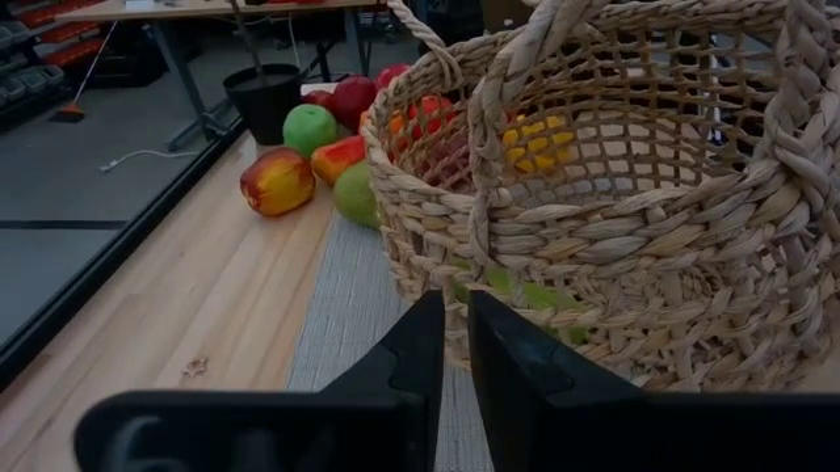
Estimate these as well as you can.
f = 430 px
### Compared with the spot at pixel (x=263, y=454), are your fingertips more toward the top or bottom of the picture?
top

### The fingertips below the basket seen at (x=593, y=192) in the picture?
yes

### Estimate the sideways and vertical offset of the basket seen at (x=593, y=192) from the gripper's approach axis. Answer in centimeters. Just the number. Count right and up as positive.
(+16.4, -4.6)

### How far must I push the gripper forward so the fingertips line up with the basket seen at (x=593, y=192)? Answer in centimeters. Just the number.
33.3

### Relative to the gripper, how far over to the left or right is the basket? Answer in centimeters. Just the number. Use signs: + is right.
+16.4

